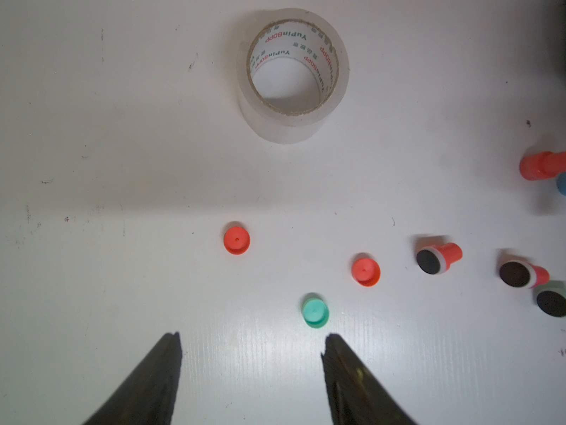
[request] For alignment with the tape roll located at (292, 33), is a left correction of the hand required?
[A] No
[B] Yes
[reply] A
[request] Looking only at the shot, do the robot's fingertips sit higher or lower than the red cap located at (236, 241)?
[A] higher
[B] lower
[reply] B
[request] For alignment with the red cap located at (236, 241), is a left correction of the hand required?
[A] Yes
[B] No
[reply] A
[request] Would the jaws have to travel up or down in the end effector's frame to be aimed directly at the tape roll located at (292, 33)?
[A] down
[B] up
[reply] B
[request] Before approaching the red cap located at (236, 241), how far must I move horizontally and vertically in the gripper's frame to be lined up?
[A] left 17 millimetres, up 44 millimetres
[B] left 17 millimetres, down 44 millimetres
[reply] B
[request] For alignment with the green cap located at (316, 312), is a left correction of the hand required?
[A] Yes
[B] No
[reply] B
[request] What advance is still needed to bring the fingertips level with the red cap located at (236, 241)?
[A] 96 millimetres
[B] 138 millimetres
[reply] B
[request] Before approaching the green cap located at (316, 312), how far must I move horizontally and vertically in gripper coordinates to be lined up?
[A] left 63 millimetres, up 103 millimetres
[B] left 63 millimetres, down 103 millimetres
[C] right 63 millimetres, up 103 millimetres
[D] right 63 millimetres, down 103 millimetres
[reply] D
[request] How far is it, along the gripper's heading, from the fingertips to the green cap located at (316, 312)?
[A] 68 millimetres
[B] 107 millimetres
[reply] B
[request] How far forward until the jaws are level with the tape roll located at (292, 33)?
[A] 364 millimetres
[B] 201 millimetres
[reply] B
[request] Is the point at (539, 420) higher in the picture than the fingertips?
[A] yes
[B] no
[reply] B
